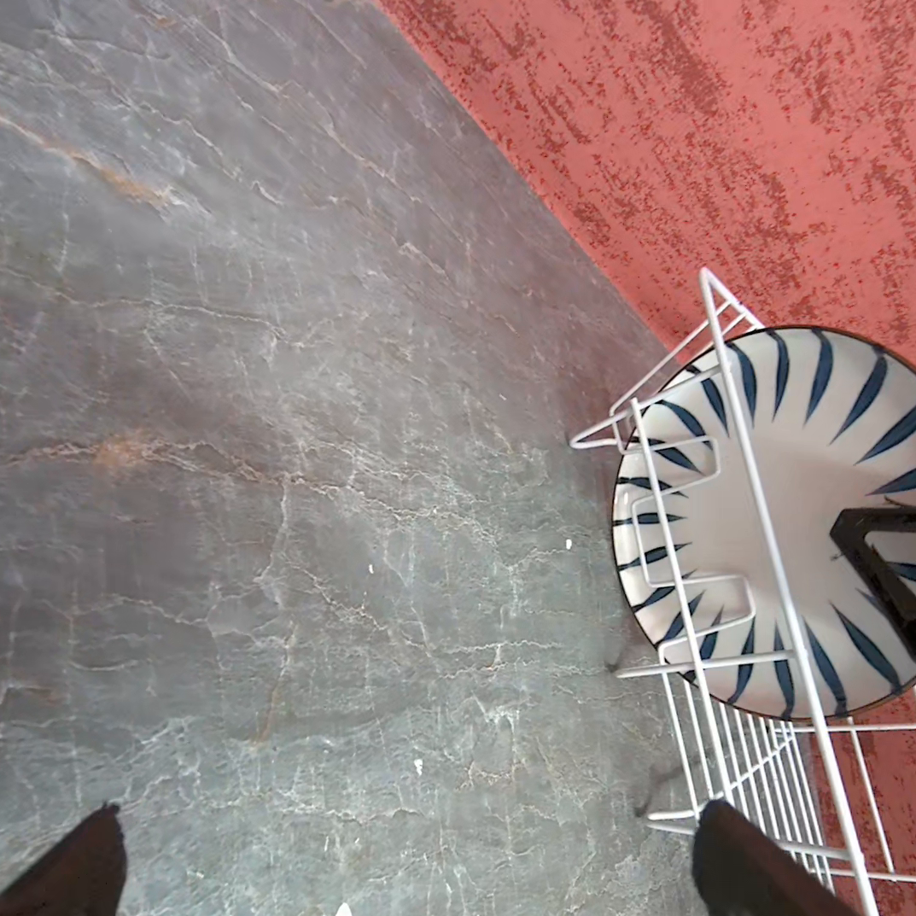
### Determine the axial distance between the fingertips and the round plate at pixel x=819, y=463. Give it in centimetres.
About 22.2 centimetres.

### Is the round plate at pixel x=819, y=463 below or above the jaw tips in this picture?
Above.

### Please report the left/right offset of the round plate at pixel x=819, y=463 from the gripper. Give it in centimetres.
Right 22.3 centimetres.

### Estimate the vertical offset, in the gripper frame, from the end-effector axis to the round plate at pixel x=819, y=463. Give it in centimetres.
Down 3.0 centimetres.

